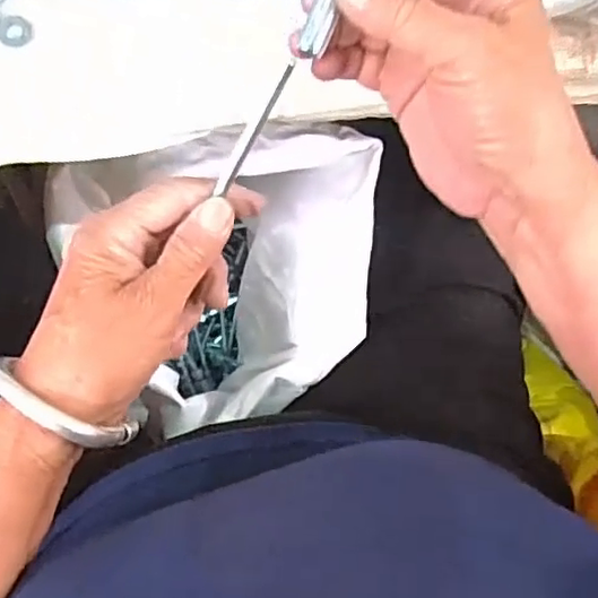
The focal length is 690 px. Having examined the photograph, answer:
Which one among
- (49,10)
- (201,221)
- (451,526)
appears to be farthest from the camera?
(49,10)

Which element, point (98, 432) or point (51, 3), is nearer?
point (98, 432)

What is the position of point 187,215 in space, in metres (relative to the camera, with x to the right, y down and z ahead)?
(-0.052, -0.038, 0.318)

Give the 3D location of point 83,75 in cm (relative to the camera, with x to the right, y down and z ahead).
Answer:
(-12.2, -12.6, 39.2)

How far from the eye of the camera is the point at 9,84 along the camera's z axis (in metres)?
0.387

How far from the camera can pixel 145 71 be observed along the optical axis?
1.304 ft

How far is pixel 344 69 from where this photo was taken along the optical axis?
1.054 ft

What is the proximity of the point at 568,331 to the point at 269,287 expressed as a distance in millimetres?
329

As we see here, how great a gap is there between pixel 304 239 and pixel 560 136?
0.307 m

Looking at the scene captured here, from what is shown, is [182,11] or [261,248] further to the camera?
[261,248]

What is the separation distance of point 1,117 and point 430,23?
9.76 inches

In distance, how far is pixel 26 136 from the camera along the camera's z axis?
1.289 ft

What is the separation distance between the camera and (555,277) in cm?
29.7

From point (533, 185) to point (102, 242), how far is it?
0.181m

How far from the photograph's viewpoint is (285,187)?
58.2 centimetres

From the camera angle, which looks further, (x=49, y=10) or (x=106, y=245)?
(x=49, y=10)

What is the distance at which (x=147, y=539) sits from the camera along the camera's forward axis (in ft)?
0.972

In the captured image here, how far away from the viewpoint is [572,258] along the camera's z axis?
28.7 centimetres

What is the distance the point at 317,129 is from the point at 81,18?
0.195 metres

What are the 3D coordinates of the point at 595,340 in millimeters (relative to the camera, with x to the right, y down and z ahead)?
(126, 18, 299)

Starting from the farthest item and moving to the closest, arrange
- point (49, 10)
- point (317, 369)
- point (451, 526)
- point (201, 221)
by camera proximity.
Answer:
point (317, 369), point (49, 10), point (201, 221), point (451, 526)

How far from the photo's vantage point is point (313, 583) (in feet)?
0.832

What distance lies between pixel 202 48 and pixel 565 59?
21.3cm
